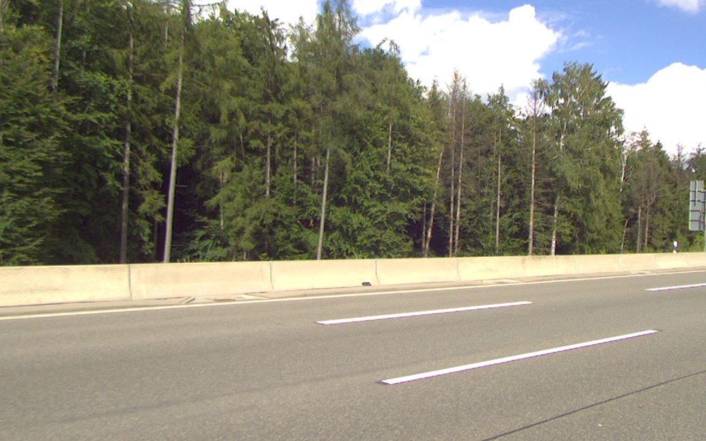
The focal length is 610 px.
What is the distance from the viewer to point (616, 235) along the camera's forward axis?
7267cm

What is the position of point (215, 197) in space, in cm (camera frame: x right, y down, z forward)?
(-1270, -201, 5701)

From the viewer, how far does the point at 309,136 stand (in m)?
48.8

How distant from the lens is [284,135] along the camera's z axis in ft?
159

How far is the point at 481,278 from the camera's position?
20085 mm

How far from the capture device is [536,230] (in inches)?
2601

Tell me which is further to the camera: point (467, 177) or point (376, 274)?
point (467, 177)

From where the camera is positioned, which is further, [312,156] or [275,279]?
[312,156]

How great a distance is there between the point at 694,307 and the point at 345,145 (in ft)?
132

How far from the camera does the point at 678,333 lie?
926 cm

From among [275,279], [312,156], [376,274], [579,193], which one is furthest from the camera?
[579,193]

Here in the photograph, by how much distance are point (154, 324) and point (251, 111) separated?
38.8 m

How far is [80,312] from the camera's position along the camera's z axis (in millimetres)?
11432

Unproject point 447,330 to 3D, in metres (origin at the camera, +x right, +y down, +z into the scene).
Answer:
(1.51, 1.68, 9.51)

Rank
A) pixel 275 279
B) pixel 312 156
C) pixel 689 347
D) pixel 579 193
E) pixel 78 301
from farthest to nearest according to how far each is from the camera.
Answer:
1. pixel 579 193
2. pixel 312 156
3. pixel 275 279
4. pixel 78 301
5. pixel 689 347

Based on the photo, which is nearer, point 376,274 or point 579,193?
point 376,274

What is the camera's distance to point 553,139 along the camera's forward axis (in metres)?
61.9

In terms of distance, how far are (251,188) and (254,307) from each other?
106 feet

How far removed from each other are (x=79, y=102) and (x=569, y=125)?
47156 millimetres

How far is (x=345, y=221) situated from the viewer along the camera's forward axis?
48.4 m

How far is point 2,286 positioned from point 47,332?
11.8ft

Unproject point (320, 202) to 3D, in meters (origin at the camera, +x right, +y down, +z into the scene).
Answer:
(-2.72, -1.48, 51.08)

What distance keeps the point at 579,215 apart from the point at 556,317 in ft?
219
